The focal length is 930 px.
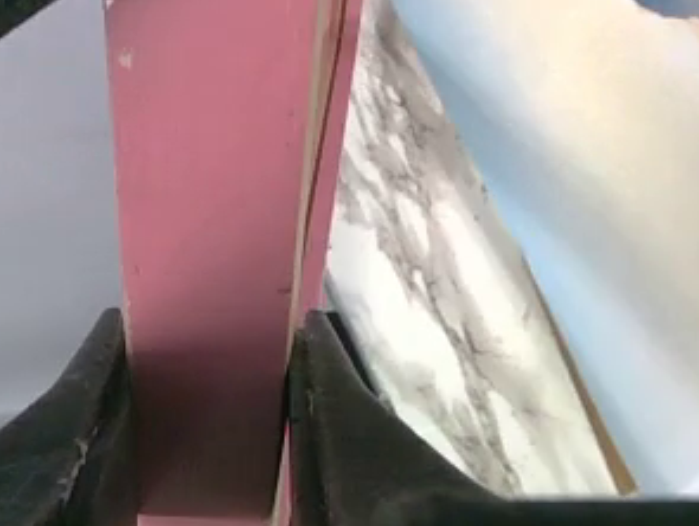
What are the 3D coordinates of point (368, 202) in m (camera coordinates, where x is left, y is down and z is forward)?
(-0.009, -0.033, 0.499)

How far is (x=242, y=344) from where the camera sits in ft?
0.37

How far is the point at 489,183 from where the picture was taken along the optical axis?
36.2 centimetres

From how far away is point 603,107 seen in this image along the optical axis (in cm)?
28.3

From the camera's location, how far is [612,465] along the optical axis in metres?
0.31

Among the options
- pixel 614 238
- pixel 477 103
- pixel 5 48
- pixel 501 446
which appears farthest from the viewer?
pixel 5 48

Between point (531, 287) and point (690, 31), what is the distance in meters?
0.12

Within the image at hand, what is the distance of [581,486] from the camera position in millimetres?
333

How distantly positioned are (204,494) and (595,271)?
204 mm

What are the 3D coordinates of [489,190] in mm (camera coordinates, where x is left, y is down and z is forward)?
(-53, -28, 363)

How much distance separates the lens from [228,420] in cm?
11.8

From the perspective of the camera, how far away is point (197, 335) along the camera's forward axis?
110 millimetres

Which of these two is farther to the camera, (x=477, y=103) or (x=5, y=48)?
(x=5, y=48)

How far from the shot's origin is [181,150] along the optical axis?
0.10 m

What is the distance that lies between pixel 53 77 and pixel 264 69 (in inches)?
22.87

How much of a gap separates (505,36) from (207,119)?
10.05 inches

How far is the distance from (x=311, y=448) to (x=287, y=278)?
24mm

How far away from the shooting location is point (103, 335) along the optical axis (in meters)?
0.12

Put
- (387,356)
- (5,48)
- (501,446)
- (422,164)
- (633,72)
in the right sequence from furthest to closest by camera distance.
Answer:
1. (5,48)
2. (387,356)
3. (422,164)
4. (501,446)
5. (633,72)

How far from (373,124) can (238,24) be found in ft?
1.29

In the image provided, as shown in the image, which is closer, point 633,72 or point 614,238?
point 633,72

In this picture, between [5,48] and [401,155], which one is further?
[5,48]

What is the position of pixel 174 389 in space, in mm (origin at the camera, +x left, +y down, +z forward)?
(20, 15, 107)
